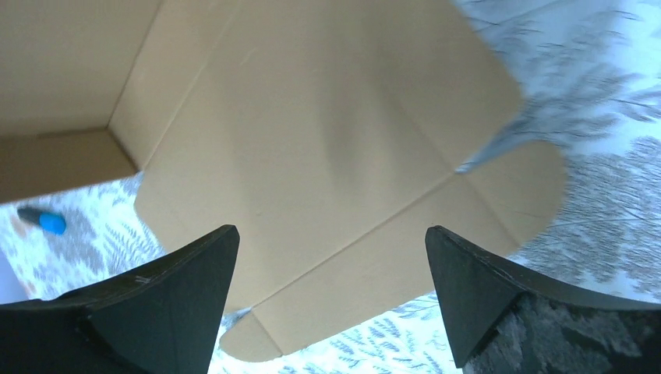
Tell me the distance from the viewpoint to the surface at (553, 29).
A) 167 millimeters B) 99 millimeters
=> A
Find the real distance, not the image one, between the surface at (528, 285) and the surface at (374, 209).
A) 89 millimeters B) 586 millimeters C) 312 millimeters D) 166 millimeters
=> D
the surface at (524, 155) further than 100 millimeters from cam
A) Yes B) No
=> A
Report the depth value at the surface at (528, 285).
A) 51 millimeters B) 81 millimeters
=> B
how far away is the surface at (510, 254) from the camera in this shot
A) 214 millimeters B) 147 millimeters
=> A
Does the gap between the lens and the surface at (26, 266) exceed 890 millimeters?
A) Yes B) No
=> B
